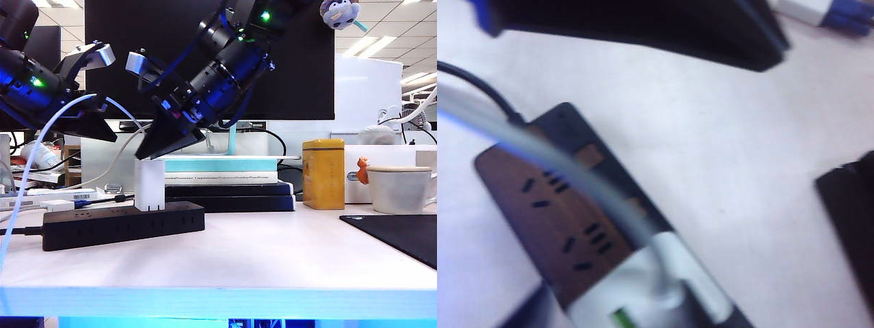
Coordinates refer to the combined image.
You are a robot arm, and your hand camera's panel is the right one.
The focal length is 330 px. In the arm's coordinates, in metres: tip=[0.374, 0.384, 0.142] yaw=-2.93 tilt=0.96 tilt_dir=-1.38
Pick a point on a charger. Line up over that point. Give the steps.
Charger: pixel (650, 292)
Going straight down, the gripper lands at: (625, 293)
Error right in the image ≈ 0.012 m
Error up in the image ≈ 0.002 m
Image right, in the arm's axes = (cos(yaw), sin(yaw)) = (cos(-2.93), sin(-2.93)) = (-0.978, -0.210)
Image up, in the arm's axes = (-sin(yaw), cos(yaw)) = (0.210, -0.978)
Move = error right × image right + error up × image up = 0.012 × (-0.978, -0.210) + 0.002 × (0.210, -0.978) = (-0.011, -0.004) m
Goal = tip + move = (0.374, 0.384) + (-0.011, -0.004) = (0.363, 0.380) m
Distance to move = √((-0.011)² + (-0.004)²) = 0.012 m
Lined up to begin with (within 0.02 m)? 0.012 < 0.02, so yes
